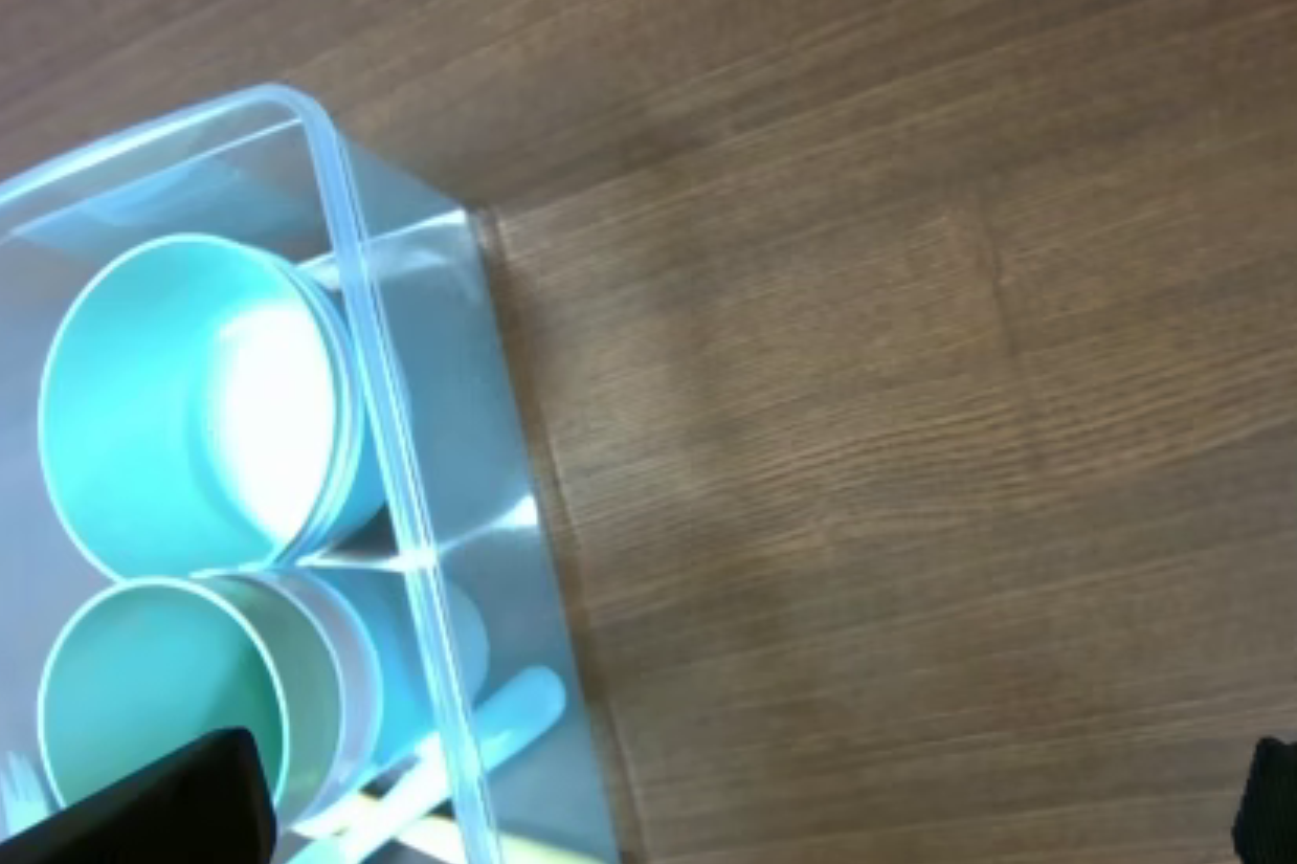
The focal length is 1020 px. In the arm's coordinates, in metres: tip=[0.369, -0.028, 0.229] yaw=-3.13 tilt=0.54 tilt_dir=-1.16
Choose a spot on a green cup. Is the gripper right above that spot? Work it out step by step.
Green cup: pixel (186, 658)
Where the gripper would land: (955, 560)
Offset right in the image ~ -0.208 m
Offset up in the image ~ -0.026 m
Image right, in the arm's axes = (cos(yaw), sin(yaw)) = (cos(-3.13), sin(-3.13)) = (-1.000, -0.012)
Image up, in the arm's axes = (-sin(yaw), cos(yaw)) = (0.012, -1.000)
Move = offset right * image right + offset up * image up = -0.208 * (-1.000, -0.012) + (-0.026) * (0.012, -1.000) = (0.208, 0.028) m
Target = tip + move = (0.369, -0.028) + (0.208, 0.028) = (0.577, 0.000) m
Distance to move = sqrt(0.208**2 + 0.028**2) = 0.210 m
Lined up (within 0.02 m)? 0.210 >= 0.02, so no
